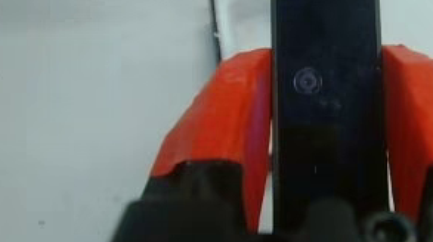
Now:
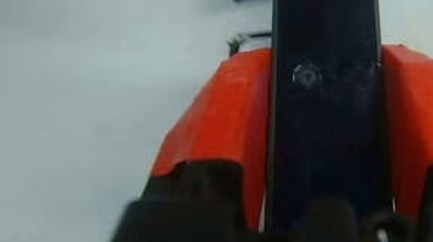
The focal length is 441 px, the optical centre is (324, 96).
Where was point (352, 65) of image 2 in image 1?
moved
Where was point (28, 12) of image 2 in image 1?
[57, 5]
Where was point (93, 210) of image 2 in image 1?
[129, 113]
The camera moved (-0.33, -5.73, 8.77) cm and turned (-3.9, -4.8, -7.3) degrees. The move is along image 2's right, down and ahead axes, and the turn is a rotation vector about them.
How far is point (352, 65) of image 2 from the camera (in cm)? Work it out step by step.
Match in image 1: it moved, so can't triangulate
Depth: about 11.0 cm
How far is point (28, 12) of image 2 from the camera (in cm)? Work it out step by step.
Match in image 1: (57, 5)
Lens distortion: small
With the camera's turn undone = (57, 5) rotated by (3.9, 4.8, 7.3) degrees = (116, -52)
Parallax in x = 116 - 28 = 88 px
Pixels from centre = 116 - 324 = -208 px
Depth = (focal length * move right - pixels from centre * move ahead) / parallax = (441 * (-0.33) - (-208) * 8.77) / 88 = (-145.53 - (-1824.16)) / 88 = 1678.63 / 88 = 19.1 cm
